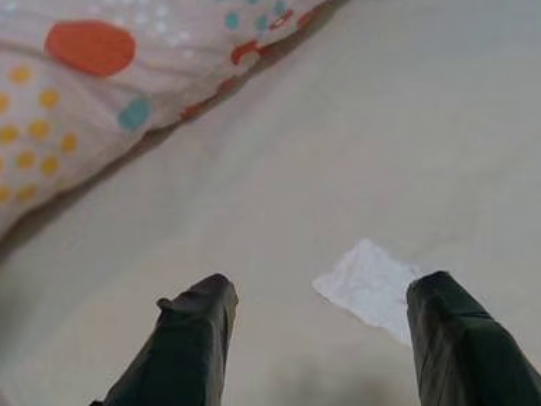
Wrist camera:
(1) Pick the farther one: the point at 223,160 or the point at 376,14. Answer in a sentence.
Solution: Of the point at 223,160 and the point at 376,14, the camera is farther from the point at 376,14.
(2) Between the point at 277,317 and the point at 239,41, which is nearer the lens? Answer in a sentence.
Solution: Depth-wise, of the point at 239,41 and the point at 277,317, the nearer is the point at 277,317.
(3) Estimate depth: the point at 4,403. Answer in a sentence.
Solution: The z-distance from the camera to the point at 4,403 is 38.3 cm.
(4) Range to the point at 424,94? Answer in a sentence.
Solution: In this image, the depth of the point at 424,94 is roughly 47.5 cm.
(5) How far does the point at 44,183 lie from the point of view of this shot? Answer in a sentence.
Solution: From where the picture was taken, the point at 44,183 is about 42.8 cm away.
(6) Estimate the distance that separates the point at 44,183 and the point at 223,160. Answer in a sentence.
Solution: The direct distance between the point at 44,183 and the point at 223,160 works out to 14.0 cm.
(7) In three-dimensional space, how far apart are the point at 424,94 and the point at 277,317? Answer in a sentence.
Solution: A straight line from the point at 424,94 to the point at 277,317 would be 22.8 cm long.
